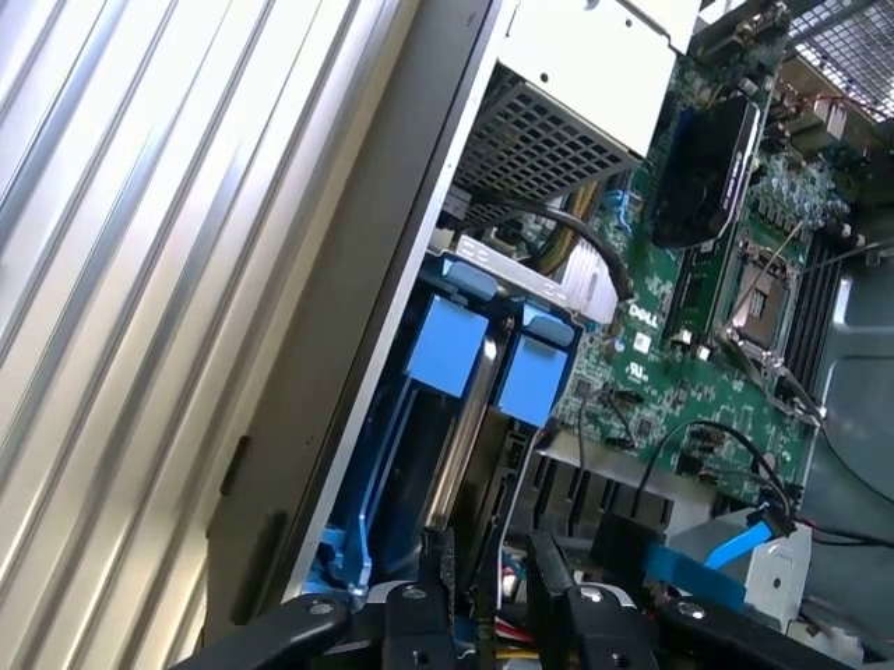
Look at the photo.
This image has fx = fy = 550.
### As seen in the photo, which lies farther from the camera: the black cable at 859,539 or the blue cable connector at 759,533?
Farther: the black cable

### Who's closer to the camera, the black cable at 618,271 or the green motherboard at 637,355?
I'd say the black cable.

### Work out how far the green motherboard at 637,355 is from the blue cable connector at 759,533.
It comes to 0.147 meters.

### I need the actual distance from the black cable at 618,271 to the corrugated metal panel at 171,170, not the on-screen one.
~0.234 meters

